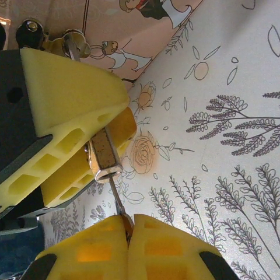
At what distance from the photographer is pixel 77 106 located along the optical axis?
0.076 meters

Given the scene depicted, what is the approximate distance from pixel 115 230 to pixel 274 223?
2.25 inches

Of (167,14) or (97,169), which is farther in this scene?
(167,14)

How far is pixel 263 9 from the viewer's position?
0.093 meters

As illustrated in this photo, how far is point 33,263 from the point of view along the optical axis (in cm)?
5.7

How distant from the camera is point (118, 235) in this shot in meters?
0.072

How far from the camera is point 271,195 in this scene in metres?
0.086

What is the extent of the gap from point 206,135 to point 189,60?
43 millimetres

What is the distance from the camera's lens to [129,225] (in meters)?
0.079

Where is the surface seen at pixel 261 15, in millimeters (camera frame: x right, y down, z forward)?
(49, -50, 94)

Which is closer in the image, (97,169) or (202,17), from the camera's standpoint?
(97,169)

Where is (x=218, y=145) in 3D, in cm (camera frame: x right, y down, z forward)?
(3.6, 0.3, 10.6)

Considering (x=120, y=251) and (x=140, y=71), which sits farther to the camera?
(x=140, y=71)

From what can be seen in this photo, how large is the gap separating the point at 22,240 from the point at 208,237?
341mm

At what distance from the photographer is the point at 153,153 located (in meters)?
0.145

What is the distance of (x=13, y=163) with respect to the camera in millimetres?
67

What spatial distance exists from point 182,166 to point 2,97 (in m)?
0.090
